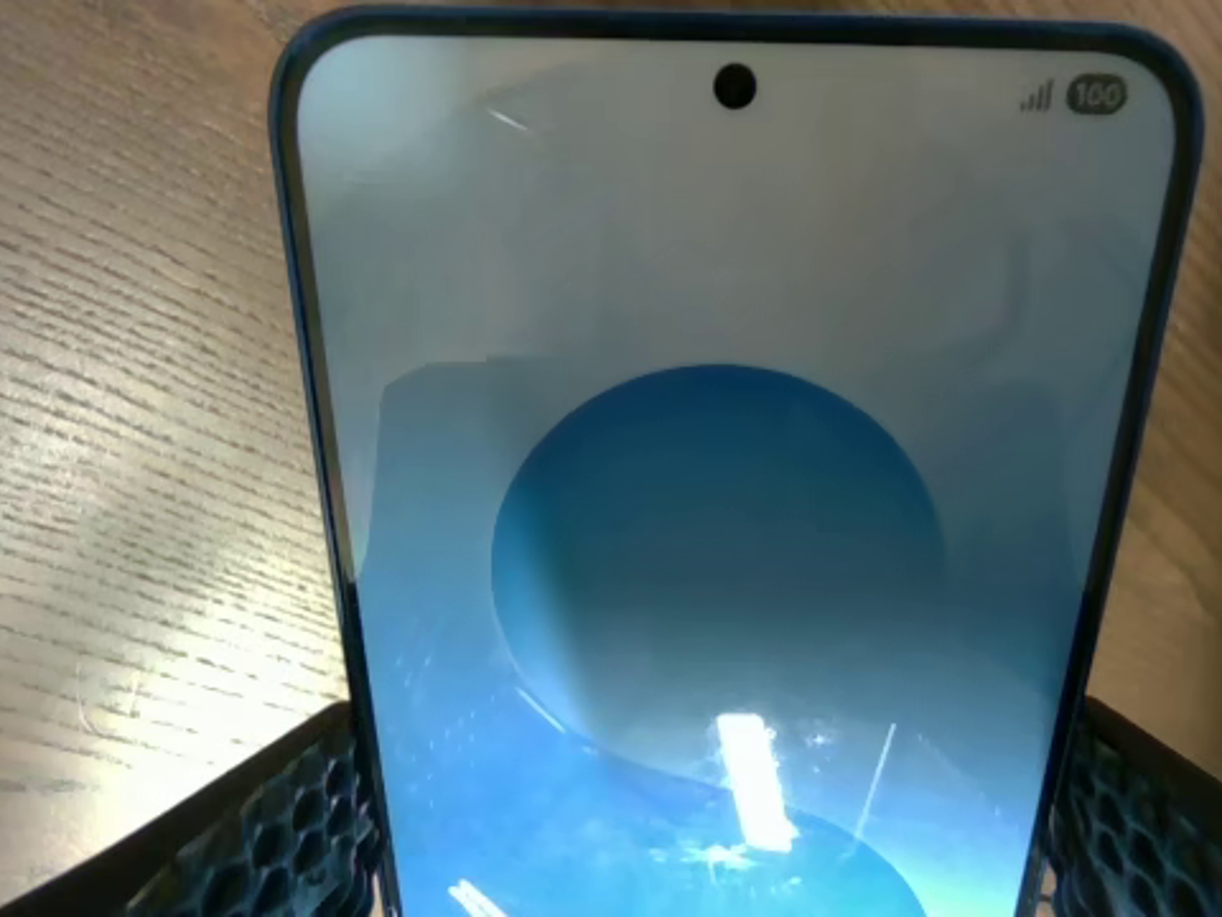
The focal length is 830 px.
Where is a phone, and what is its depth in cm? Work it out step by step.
Pixel: (731, 266)
Edges: (319, 463), (1131, 463)
Span in the image = 1131 − 319 = 812 px
Actual span ≈ 7.4 cm
Depth = focal length × actual span ÷ span in the image = 830 × 7.4 ÷ 812 = 7.6 cm
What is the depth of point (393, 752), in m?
0.085
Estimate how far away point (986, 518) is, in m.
0.076
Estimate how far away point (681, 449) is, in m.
0.074
